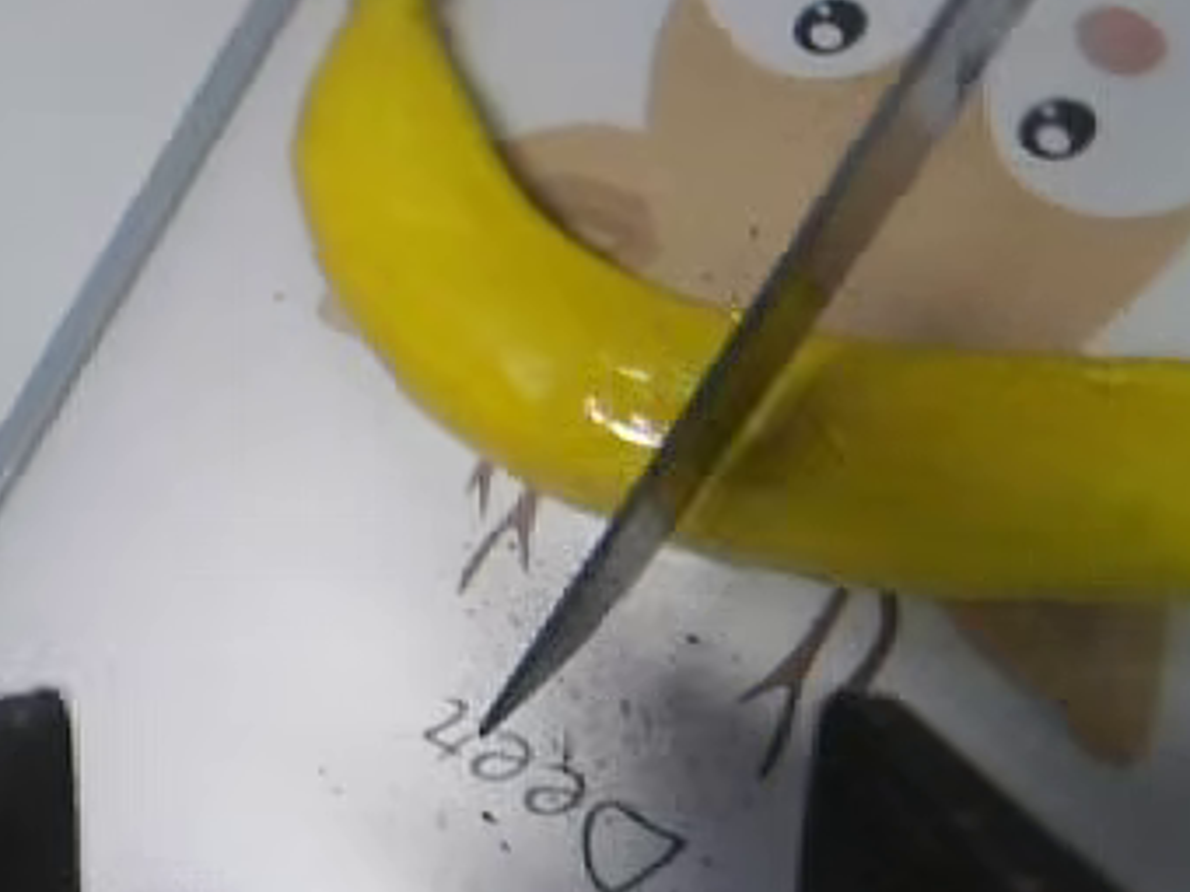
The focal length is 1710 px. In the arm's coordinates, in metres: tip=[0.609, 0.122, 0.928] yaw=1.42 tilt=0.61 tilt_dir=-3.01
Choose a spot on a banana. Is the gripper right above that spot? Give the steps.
Banana: pixel (502, 316)
Going straight down, the gripper lands at: (611, 798)
Offset right in the picture ≈ -0.011 m
Offset up in the picture ≈ 0.068 m
Picture right, in the arm's axes = (cos(yaw), sin(yaw)) = (cos(1.42), sin(1.42)) = (0.150, 0.989)
Picture up, in the arm's axes = (-sin(yaw), cos(yaw)) = (-0.989, 0.150)
Move = offset right × picture right + offset up × picture up = -0.011 × (0.150, 0.989) + 0.068 × (-0.989, 0.150) = (-0.069, -0.001) m
New position = tip + move = (0.609, 0.122) + (-0.069, -0.001) = (0.540, 0.121) m
Length of the move = √((-0.069)² + (-0.001)²) = 0.069 m
Lined up (within 0.02 m)? 0.069 ≥ 0.02, so no
